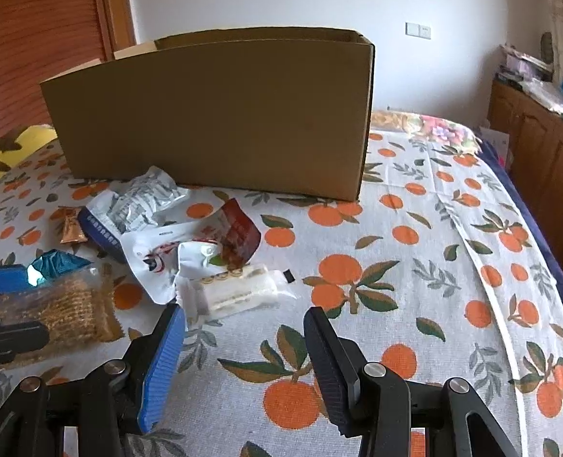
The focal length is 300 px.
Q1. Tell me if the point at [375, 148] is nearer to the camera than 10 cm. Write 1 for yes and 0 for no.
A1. 0

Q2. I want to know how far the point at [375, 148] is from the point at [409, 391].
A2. 28.6 cm

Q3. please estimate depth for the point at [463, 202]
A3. 24.1 cm

